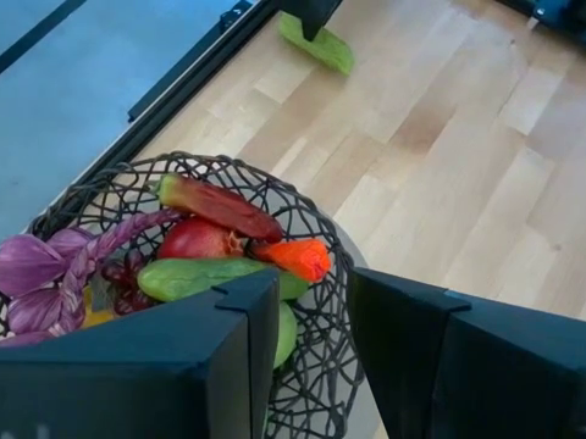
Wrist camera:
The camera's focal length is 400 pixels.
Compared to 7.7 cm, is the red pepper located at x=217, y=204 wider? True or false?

false

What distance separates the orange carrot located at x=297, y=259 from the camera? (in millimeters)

332 mm

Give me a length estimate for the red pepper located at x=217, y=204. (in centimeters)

11.9 cm

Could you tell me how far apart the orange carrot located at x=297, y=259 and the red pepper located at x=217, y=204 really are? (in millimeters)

94 mm

